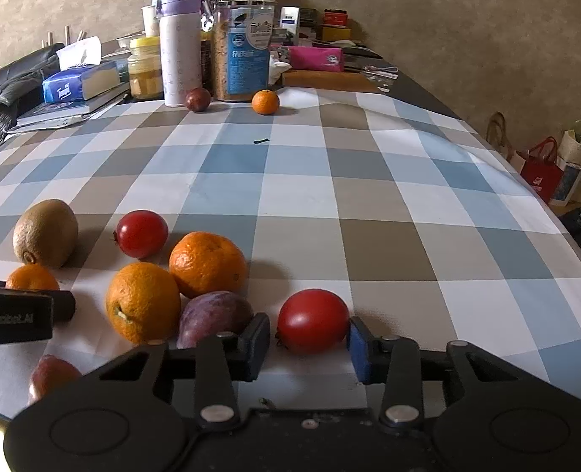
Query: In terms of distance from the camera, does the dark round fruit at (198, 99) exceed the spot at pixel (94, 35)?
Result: no
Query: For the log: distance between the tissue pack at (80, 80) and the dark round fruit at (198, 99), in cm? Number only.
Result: 27.2
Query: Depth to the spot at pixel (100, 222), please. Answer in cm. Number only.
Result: 23.1
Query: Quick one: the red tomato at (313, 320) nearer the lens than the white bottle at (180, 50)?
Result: yes
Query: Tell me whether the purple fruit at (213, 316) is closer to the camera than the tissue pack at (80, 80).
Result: yes
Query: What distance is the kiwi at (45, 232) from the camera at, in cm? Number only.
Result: 16.5
